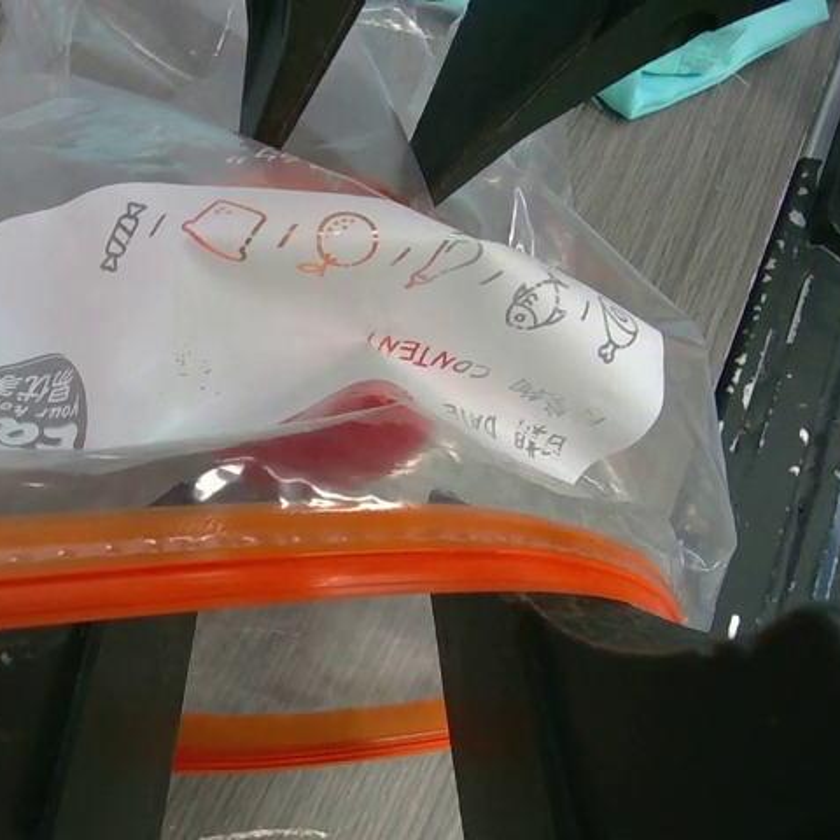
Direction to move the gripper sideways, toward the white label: left.
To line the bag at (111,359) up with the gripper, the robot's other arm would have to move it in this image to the right.
